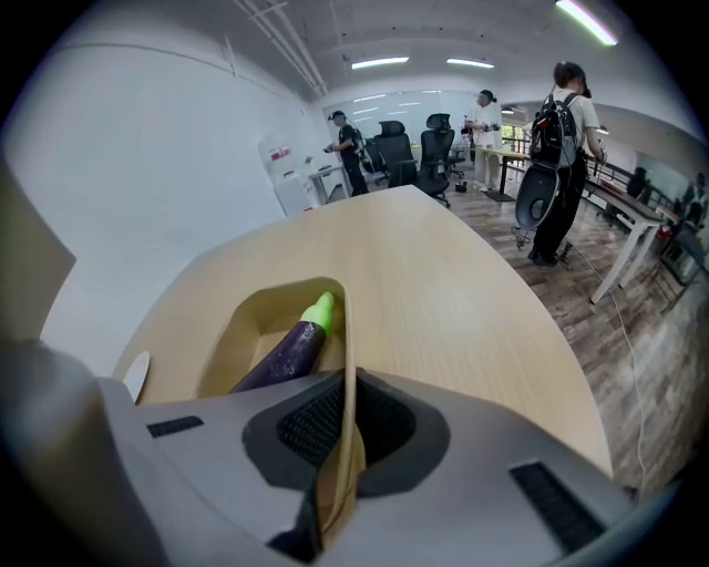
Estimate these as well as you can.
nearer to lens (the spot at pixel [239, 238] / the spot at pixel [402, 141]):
The spot at pixel [239, 238].
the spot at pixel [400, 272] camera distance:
19 cm.
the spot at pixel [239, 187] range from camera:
94 cm.
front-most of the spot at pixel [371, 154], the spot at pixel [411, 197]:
The spot at pixel [411, 197].
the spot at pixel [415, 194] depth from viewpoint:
39 cm.
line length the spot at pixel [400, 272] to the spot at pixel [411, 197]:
29 cm.
